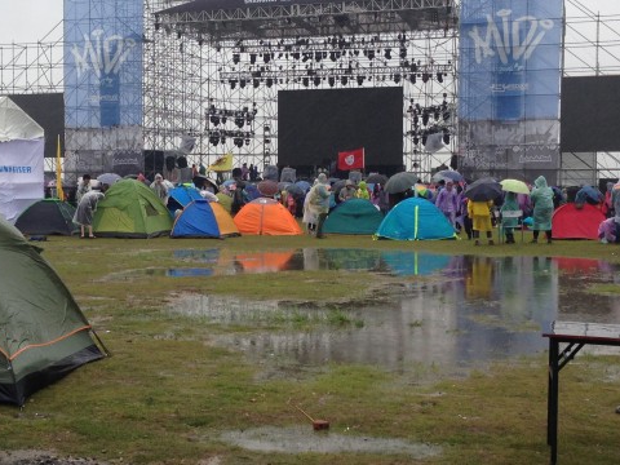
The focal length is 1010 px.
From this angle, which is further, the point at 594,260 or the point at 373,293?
the point at 594,260

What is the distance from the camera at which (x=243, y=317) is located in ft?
35.6

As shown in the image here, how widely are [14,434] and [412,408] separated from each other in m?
2.58

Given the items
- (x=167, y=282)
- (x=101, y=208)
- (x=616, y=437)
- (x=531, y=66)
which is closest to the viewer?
(x=616, y=437)

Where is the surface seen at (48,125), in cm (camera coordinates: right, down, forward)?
(-1183, -484, 4503)

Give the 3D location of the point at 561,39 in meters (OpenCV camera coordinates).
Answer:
(9.26, -7.16, 38.66)

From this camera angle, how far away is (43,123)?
45.0m

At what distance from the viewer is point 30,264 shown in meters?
7.86

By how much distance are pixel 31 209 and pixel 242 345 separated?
16381 mm

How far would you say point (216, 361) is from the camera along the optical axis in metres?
8.36

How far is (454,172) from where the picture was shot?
3225cm

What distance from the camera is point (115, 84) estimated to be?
43599mm

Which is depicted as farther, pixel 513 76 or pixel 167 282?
pixel 513 76

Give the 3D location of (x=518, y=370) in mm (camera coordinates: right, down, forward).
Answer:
(1633, 1084, 8176)

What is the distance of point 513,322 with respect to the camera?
10.8 meters

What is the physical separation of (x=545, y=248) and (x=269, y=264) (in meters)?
6.41

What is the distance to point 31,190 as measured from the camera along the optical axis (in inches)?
937

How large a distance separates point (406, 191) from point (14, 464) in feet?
81.7

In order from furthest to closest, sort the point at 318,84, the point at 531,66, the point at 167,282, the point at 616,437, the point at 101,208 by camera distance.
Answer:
the point at 318,84 → the point at 531,66 → the point at 101,208 → the point at 167,282 → the point at 616,437

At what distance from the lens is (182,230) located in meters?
23.7

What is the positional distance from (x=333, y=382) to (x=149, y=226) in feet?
54.3

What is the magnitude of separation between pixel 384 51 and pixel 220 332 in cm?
3802

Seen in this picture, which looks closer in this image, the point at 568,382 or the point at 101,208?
the point at 568,382
